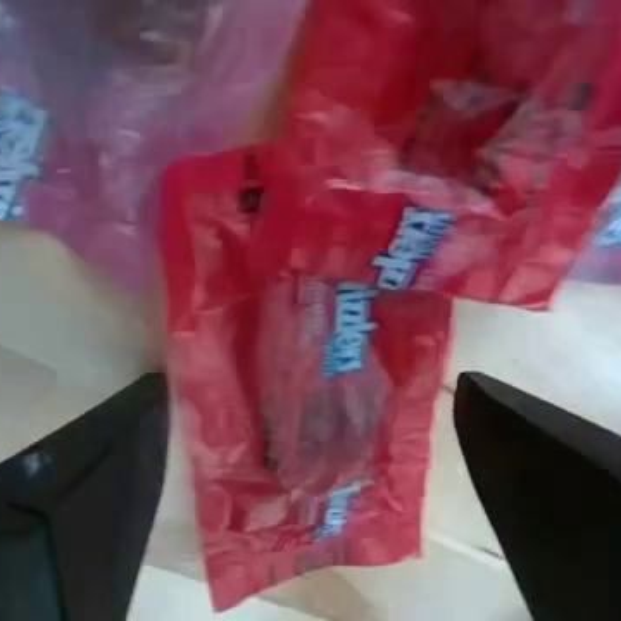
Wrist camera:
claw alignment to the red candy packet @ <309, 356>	Left 0.5cm and up 1.4cm.
